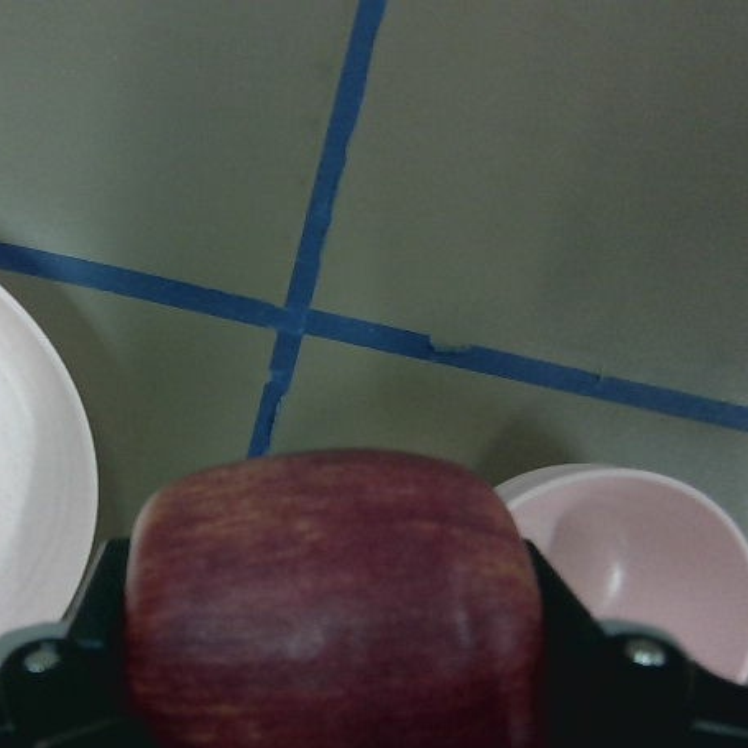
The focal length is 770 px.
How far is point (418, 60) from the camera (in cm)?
28.3
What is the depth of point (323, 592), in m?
0.117
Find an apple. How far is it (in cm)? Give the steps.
Position in the image: (334, 604)
Endpoints: (125, 619), (540, 619)
Span in the image = 540 - 125 = 415 px
Actual span ~ 6.6 cm
Distance from the camera = focal length * actual span / span in the image = 770 * 6.6 / 415 = 12.2 cm
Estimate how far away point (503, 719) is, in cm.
8.7
